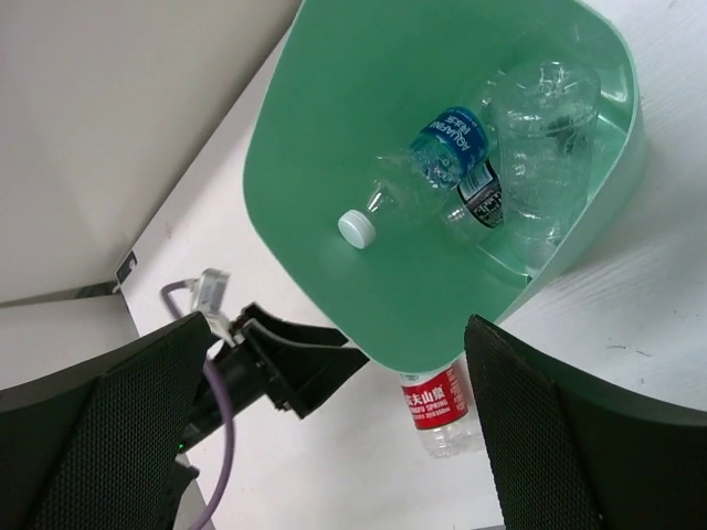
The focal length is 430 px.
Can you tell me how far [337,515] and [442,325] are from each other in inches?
19.90

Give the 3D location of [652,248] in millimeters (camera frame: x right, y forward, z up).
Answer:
(266, 381, 20)

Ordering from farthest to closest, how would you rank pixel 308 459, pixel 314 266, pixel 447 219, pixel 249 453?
pixel 249 453 → pixel 308 459 → pixel 447 219 → pixel 314 266

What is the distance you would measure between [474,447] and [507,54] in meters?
0.42

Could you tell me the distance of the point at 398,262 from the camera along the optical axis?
1.223 ft

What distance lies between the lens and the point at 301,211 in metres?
0.33

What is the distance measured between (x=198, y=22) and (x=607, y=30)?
1.699ft

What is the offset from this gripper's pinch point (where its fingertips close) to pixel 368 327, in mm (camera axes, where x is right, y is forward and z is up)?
(16, 136, -20)

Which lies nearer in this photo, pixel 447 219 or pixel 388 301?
pixel 388 301

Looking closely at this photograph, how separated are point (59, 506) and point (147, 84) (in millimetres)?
634

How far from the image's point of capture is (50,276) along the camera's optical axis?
907 mm

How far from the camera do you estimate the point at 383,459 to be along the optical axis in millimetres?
601

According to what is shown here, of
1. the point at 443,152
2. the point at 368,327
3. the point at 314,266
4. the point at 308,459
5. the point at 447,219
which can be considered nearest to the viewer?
the point at 368,327

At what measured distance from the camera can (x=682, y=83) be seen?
35.4 cm

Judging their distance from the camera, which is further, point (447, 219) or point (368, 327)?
point (447, 219)

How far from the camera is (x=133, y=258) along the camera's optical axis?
3.168 feet

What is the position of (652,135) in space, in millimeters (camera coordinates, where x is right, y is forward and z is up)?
(258, 370, 118)

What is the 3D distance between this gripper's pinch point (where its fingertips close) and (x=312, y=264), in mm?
165

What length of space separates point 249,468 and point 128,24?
2.381 feet

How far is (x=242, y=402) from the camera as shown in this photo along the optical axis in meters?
0.42

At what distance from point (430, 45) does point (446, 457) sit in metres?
0.46

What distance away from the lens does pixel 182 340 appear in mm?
127

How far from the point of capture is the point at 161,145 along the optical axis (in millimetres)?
713

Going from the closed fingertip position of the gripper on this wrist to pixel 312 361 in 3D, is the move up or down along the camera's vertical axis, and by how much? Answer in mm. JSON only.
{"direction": "down", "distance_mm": 67}

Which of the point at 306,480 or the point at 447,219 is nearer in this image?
the point at 447,219

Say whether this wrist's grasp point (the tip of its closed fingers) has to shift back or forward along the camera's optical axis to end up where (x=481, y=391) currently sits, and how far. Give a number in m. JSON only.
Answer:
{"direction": "back", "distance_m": 0.019}

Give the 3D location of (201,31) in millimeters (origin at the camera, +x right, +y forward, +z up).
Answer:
(-196, 551, 309)
